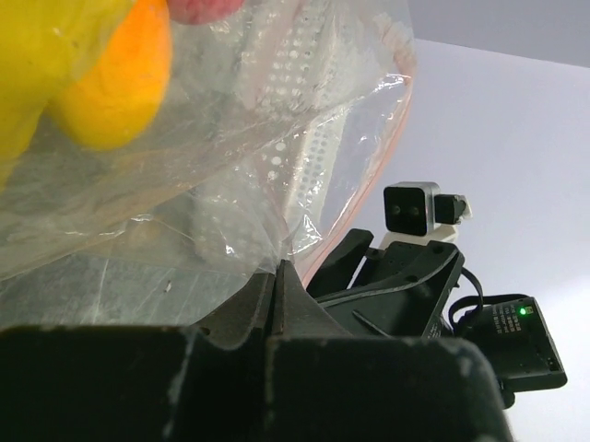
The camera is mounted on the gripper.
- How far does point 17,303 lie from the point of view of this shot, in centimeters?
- Around 15.9 cm
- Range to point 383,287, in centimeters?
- Around 21.3 cm
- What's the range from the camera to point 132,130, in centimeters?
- Around 14.2 cm
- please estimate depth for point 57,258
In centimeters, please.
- Around 17.4 cm
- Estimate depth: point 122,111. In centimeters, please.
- Around 13.2 cm
